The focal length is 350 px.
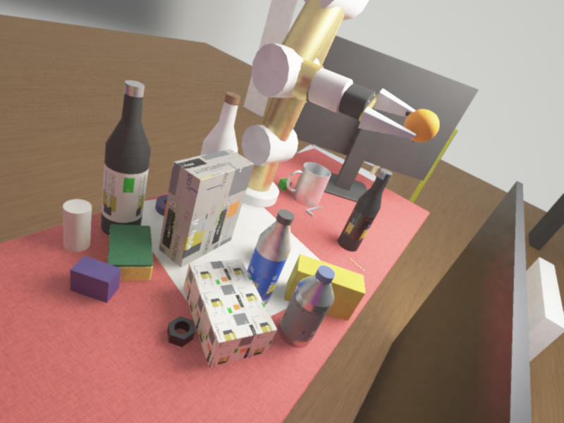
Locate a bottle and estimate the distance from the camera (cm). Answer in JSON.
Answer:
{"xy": [126, 164], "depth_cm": 60.8}

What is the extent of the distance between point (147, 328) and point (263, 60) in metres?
0.55

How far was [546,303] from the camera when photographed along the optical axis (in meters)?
1.28

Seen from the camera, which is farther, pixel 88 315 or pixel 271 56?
pixel 271 56

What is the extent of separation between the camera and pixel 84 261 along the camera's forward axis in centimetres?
56.0

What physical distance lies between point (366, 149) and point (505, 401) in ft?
2.90

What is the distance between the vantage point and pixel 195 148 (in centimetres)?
260.1

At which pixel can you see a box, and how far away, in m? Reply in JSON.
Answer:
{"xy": [228, 311], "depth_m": 0.548}

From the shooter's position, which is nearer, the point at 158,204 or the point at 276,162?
the point at 158,204

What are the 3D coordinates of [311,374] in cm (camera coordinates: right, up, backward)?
(5.0, -27.2, -57.7)

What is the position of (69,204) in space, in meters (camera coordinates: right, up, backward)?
(-0.370, 0.013, -0.602)

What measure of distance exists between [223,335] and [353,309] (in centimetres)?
28.9

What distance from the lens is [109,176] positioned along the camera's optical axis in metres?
0.62

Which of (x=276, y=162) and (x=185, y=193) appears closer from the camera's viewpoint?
(x=185, y=193)

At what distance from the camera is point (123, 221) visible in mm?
674

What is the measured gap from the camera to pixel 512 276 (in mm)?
582

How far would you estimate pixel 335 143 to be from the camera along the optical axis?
3.812ft

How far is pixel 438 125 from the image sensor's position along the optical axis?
2.128 feet

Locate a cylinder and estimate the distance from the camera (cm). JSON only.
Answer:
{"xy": [77, 225], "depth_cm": 60.2}

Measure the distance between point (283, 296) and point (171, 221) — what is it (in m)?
0.27
